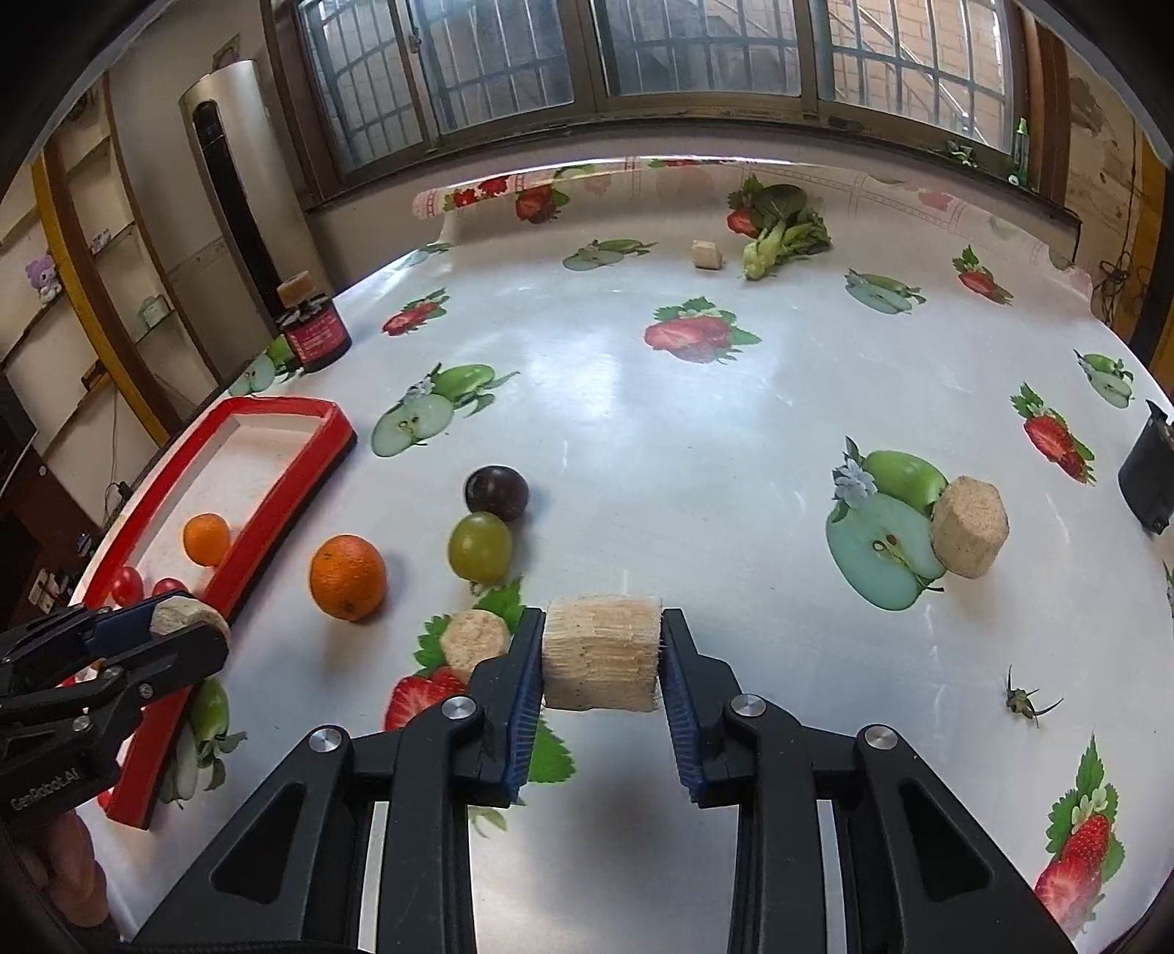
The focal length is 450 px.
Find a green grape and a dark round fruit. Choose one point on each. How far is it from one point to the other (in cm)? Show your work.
Green grape: pixel (478, 544), depth ≈ 16.4 cm
Dark round fruit: pixel (495, 488), depth ≈ 17.8 cm
Difference across the image ≈ 2.2 cm
Depth difference = 17.8 − 16.4 = 1.4 cm
Total distance = √(difference across the image² + depth difference²) = √(2.2² + 1.4²) = 2.6 cm
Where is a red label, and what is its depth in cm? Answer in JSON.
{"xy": [323, 332], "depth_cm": 33.1}
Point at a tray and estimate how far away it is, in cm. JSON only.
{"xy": [279, 448], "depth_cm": 27.0}
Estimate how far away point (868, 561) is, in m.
0.16
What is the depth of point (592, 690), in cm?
10.4
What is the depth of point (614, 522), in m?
0.19
